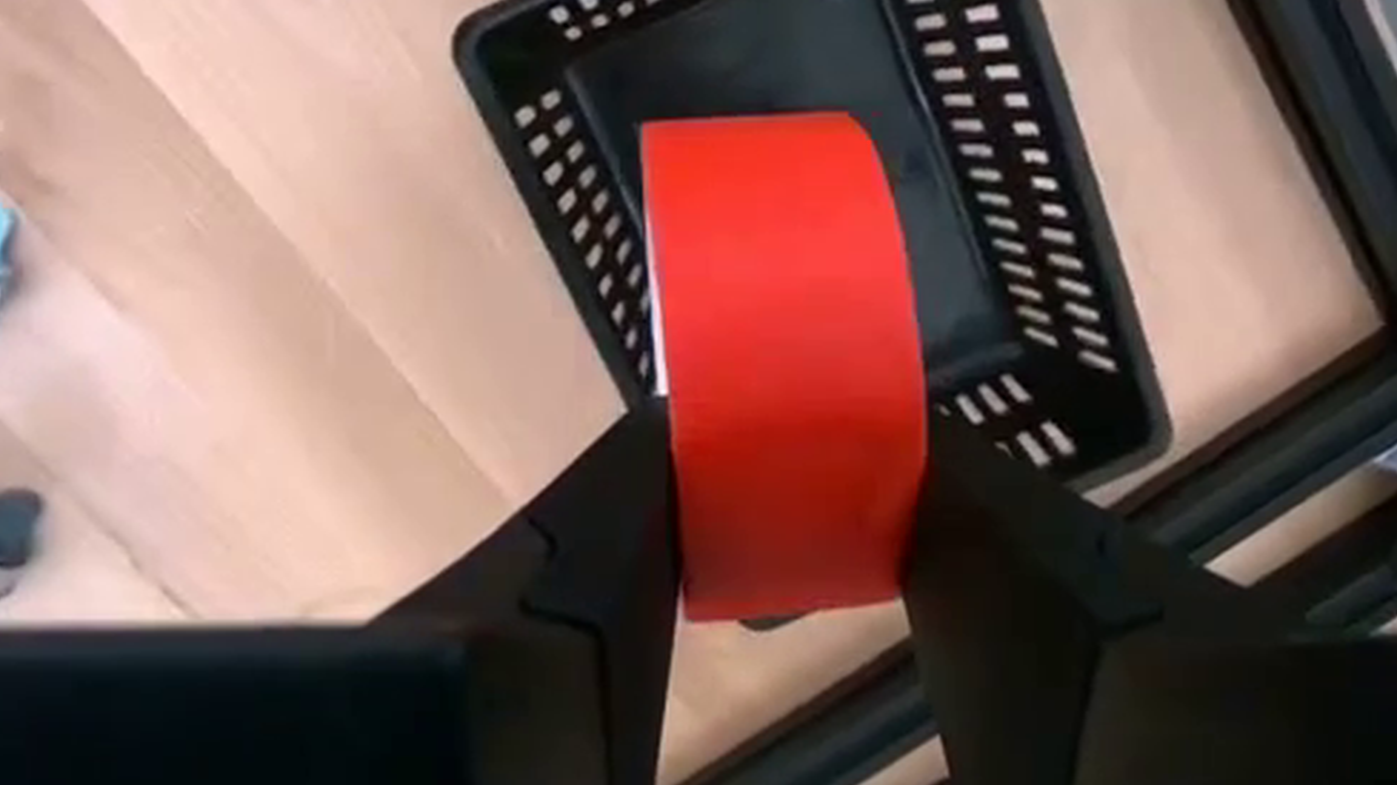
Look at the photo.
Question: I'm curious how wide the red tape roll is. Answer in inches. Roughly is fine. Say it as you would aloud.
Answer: One inch

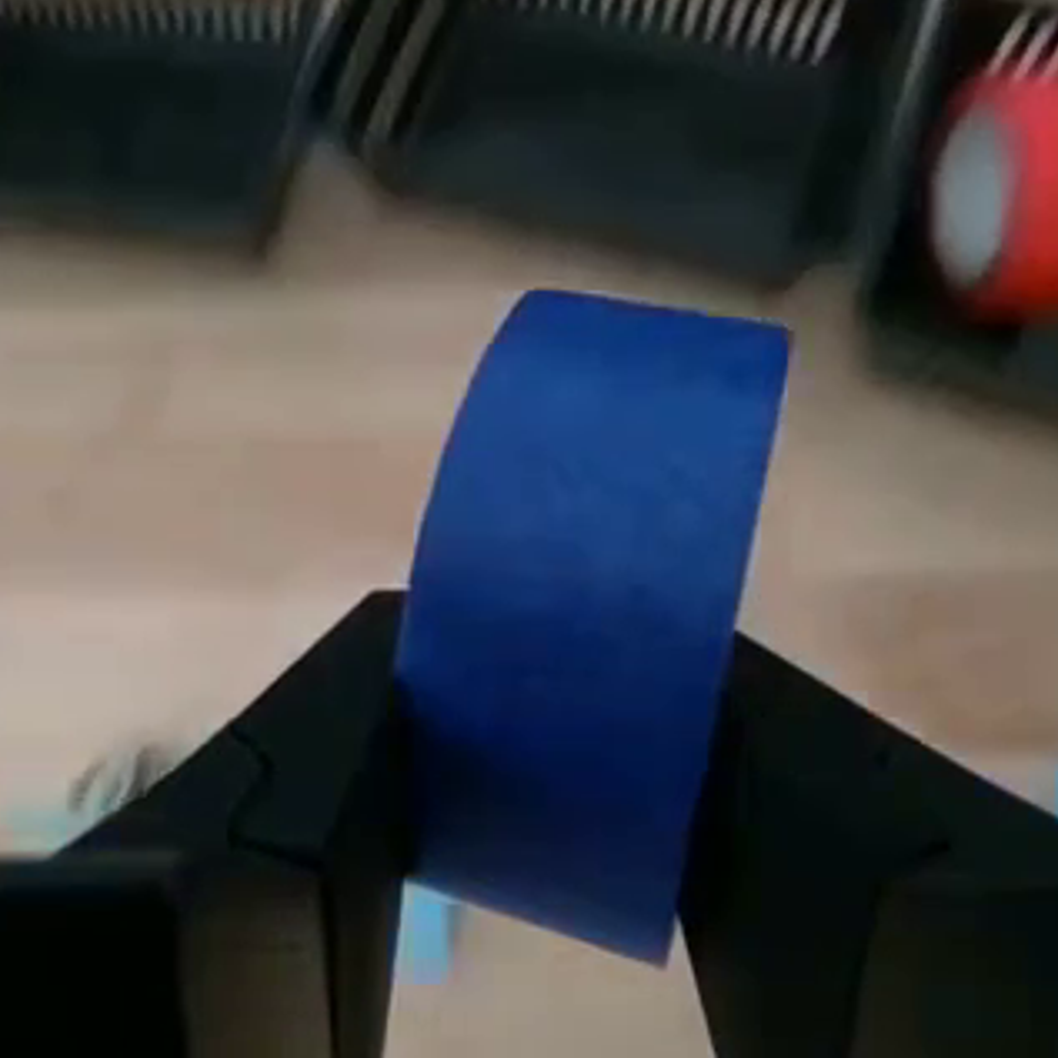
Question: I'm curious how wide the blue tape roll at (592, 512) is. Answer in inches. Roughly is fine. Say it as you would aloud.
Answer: One inch

